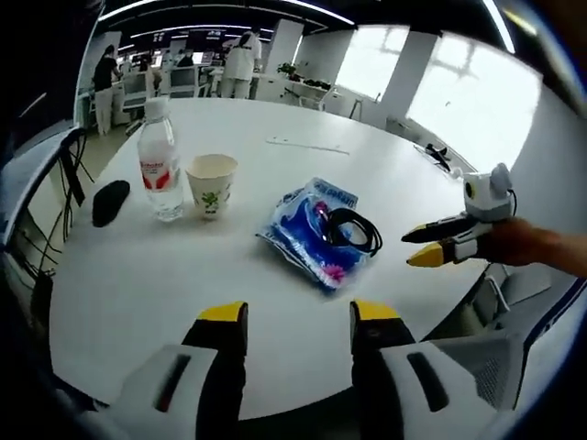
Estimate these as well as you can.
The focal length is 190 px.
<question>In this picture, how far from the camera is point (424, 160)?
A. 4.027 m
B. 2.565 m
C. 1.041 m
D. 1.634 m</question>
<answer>C.</answer>
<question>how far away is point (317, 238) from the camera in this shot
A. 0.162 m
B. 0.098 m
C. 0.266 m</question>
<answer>C.</answer>
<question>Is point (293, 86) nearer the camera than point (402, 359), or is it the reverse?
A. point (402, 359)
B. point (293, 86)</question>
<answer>A.</answer>
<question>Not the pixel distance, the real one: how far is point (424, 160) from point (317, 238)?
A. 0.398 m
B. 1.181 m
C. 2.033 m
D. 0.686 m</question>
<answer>B.</answer>
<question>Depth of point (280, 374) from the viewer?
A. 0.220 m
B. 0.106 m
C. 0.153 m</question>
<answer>C.</answer>
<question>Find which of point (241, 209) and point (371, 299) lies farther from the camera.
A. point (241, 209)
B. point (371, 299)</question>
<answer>A.</answer>
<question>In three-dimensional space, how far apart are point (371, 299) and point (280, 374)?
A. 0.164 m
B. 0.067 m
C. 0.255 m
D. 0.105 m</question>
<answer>A.</answer>
